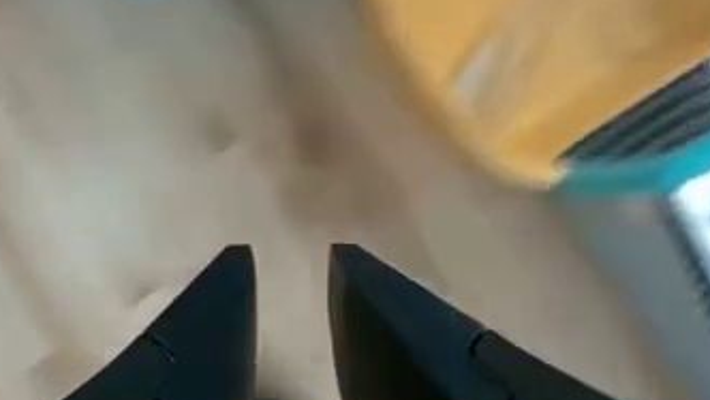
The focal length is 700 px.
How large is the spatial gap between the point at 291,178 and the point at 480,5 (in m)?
0.130

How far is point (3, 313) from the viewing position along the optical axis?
1.071ft

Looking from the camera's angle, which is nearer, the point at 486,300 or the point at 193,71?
the point at 193,71

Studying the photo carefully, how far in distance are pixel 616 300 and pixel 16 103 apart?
1.061 ft

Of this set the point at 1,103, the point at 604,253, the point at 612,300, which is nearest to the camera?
the point at 1,103

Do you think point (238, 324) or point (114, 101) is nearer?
point (238, 324)

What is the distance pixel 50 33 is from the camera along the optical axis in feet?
1.065

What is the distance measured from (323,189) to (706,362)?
0.185 metres

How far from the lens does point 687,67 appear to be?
33.8 cm

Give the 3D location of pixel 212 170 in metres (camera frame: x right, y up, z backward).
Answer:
(-0.072, 0.015, -0.344)

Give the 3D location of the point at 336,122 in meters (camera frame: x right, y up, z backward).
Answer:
(-0.010, 0.039, -0.356)

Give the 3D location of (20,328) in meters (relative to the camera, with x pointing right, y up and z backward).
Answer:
(-0.166, -0.064, -0.328)

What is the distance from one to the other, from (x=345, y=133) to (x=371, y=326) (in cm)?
27.4

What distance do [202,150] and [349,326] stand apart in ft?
0.855

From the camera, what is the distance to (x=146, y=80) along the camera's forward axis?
1.101 ft

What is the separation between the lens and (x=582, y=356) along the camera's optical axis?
1.271 ft

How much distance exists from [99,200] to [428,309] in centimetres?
28.2

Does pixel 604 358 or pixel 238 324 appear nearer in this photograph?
pixel 238 324

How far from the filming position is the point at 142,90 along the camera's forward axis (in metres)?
0.335

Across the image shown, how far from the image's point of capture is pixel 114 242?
33.6cm

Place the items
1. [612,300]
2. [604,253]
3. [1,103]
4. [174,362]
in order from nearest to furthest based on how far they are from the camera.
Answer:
1. [174,362]
2. [1,103]
3. [604,253]
4. [612,300]

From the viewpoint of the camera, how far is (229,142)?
34.5 cm

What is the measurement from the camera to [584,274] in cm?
38.6
